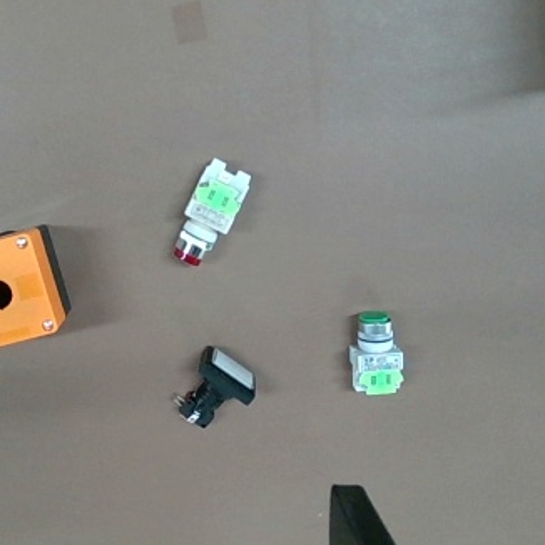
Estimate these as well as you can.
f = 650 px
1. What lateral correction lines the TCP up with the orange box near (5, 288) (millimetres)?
124 millimetres to the left
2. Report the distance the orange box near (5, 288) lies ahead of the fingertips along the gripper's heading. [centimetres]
about 32.3 centimetres
